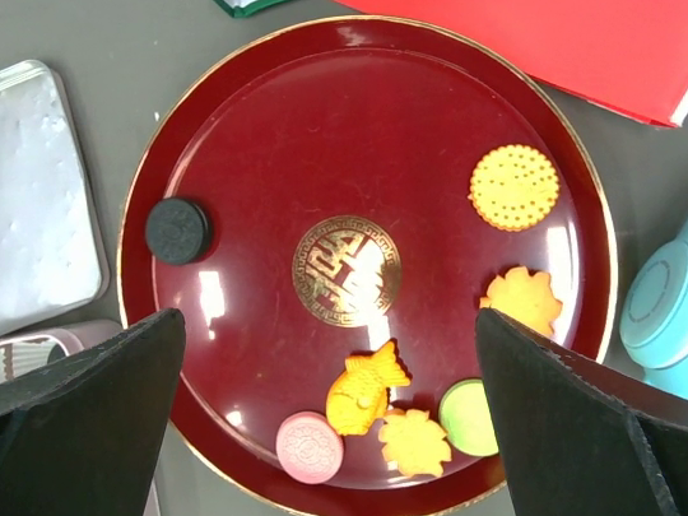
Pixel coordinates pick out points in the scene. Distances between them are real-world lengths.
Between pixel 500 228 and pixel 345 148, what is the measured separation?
0.347ft

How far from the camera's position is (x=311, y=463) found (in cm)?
31.9

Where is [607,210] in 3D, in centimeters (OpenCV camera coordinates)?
(13.7, -2.4, 25.8)

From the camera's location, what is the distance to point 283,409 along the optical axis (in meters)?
0.329

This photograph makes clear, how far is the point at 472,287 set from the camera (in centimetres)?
29.7

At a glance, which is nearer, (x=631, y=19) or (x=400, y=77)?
(x=631, y=19)

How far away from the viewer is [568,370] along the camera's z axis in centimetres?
9.7

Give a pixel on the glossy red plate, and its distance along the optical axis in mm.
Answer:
(265, 107), 324 mm

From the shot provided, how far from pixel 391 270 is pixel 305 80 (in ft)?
0.436

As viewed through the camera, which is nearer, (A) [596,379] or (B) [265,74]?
(A) [596,379]

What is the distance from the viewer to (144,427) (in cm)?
11.7

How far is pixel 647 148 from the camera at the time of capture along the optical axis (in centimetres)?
27.6

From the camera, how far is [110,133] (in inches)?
14.05

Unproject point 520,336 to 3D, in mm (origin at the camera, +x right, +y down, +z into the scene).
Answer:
(41, 19, 117)

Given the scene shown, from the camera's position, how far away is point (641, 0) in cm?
24.9

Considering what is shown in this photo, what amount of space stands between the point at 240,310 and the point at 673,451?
29.2cm

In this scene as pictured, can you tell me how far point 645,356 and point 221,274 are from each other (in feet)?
0.816

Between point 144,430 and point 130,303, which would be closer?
point 144,430
